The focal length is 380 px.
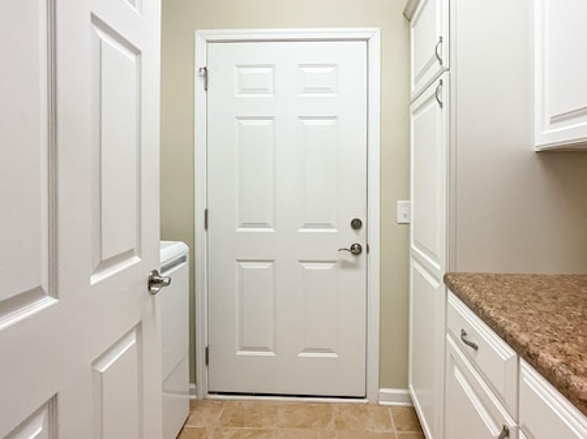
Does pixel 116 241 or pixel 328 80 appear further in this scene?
pixel 328 80

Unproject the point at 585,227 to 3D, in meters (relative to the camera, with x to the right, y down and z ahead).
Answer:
(1.07, 0.03, 1.31)

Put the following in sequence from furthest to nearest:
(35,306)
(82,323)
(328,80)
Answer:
1. (328,80)
2. (82,323)
3. (35,306)

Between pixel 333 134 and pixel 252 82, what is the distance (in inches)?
21.2

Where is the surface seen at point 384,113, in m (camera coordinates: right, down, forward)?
(0.51, -0.59, 2.02)

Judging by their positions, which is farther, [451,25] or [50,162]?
[451,25]

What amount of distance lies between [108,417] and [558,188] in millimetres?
1571

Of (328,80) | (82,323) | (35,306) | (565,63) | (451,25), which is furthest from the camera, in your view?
(328,80)

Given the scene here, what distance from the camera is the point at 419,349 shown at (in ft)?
6.06

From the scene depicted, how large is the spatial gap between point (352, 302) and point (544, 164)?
1.21 metres

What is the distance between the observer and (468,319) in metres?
1.17

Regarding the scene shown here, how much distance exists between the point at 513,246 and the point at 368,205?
844 millimetres

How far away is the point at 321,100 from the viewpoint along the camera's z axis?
205cm

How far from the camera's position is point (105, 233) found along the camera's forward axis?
35.8 inches

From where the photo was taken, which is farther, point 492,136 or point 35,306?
point 492,136

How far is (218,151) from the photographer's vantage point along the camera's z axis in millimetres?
2129

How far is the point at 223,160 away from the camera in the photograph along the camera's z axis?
83.9 inches

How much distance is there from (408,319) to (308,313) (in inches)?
22.1

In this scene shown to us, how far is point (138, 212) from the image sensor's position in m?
1.09

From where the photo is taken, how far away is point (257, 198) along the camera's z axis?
213 centimetres

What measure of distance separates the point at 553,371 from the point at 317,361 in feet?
5.23

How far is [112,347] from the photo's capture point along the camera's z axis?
970 mm

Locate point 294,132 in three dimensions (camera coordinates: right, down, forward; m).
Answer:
(0.01, -0.49, 2.07)
